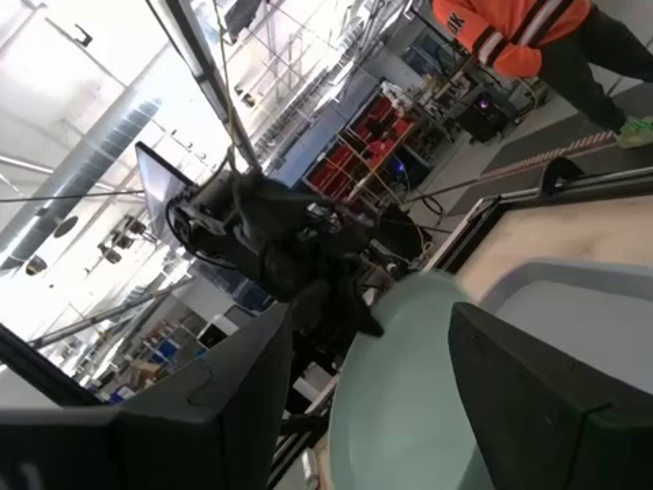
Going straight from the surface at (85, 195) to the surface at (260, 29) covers 2.6 metres.
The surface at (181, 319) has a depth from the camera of 5.0 metres.
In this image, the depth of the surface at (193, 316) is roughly 5.0 metres.
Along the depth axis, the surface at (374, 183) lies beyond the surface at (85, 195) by 1.8 metres.
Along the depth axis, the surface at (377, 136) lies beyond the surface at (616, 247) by 5.0 metres.
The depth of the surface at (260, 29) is 4.9 metres.
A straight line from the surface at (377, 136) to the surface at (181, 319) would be 3.2 metres long.
